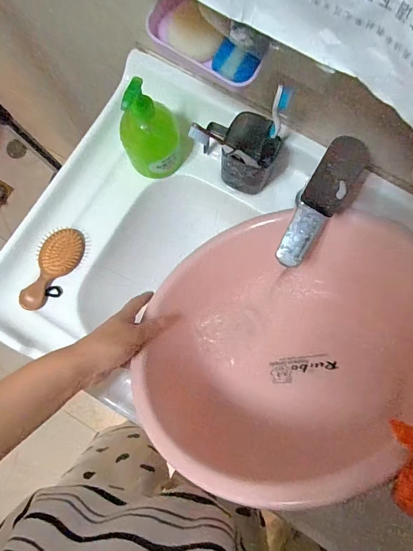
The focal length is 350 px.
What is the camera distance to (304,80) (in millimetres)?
469

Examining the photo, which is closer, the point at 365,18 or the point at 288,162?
the point at 365,18

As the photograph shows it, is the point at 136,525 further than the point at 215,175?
No

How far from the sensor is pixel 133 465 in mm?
540

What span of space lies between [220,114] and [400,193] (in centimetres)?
29.3

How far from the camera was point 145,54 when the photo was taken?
537mm

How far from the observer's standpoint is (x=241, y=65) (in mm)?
348

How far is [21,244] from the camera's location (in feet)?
1.656

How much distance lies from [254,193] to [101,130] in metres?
0.250

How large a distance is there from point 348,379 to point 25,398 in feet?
1.205

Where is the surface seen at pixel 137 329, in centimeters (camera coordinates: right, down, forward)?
(-7.8, 6.2, 39.9)

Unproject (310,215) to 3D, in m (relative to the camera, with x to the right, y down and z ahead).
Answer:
(0.125, -0.073, 0.425)

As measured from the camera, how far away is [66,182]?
0.520 meters

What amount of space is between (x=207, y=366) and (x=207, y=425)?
0.273 feet

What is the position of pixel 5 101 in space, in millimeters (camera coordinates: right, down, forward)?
(-659, -570, 1154)

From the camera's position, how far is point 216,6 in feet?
0.794

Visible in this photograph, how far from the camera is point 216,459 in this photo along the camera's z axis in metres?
0.488

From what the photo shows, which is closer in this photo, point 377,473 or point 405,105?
point 405,105

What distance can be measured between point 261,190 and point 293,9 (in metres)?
0.331

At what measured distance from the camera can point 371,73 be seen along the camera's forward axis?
0.223 meters

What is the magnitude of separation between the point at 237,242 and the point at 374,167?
0.220 metres

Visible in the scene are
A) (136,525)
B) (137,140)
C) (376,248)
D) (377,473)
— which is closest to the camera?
(377,473)

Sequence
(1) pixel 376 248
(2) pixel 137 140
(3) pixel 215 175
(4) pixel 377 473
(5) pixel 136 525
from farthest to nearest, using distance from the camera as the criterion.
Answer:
(3) pixel 215 175 → (2) pixel 137 140 → (1) pixel 376 248 → (5) pixel 136 525 → (4) pixel 377 473
